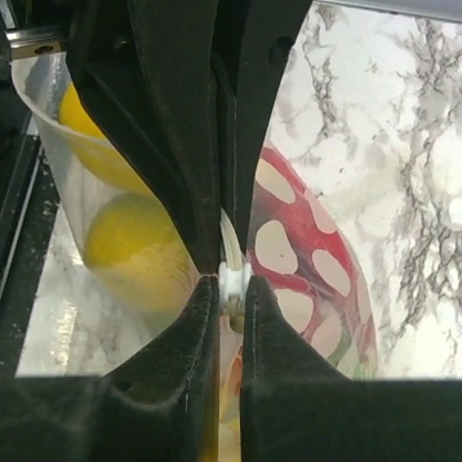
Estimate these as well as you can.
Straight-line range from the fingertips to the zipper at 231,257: 1.2cm.
